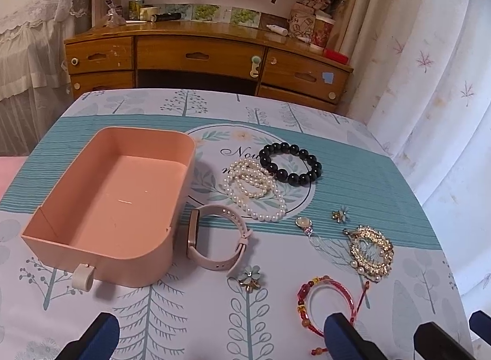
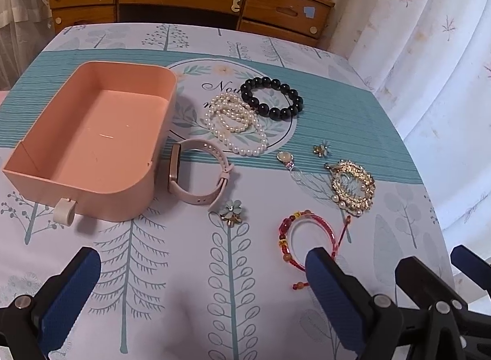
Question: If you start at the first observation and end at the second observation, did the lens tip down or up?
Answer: down

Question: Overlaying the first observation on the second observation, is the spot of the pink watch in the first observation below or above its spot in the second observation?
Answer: below

